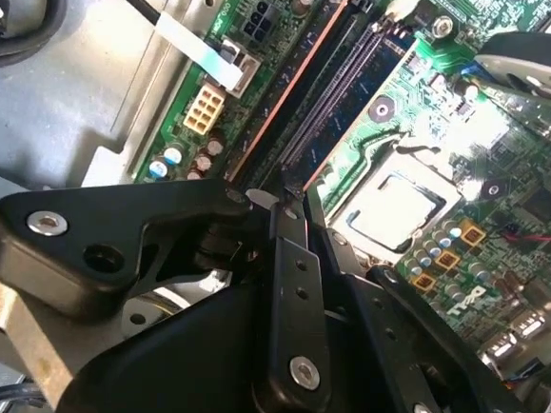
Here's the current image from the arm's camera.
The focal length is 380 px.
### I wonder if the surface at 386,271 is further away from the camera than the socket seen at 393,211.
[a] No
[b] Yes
a

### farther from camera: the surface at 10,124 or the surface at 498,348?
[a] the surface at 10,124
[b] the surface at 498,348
b

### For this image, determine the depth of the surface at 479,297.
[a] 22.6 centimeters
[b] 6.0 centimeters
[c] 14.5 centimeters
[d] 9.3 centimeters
a

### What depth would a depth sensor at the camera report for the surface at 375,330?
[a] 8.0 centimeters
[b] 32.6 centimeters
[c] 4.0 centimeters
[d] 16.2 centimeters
a

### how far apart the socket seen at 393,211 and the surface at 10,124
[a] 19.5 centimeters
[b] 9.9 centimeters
a

